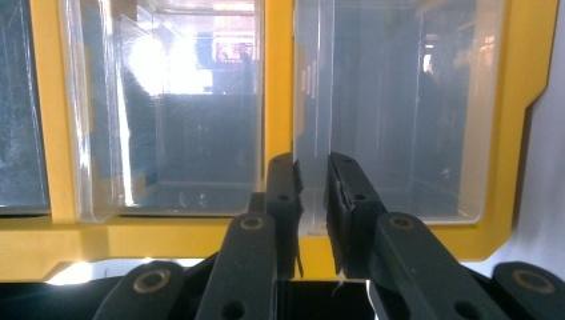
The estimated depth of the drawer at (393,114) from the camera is 11.6 cm.
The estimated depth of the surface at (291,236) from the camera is 7.6 cm.
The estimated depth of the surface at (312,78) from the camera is 9.7 cm.
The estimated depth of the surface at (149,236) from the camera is 11.1 cm.
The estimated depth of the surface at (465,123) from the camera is 11.3 cm.
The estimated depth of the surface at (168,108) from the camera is 12.1 cm.
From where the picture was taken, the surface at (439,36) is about 10.8 cm away.
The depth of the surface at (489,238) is 11.2 cm.
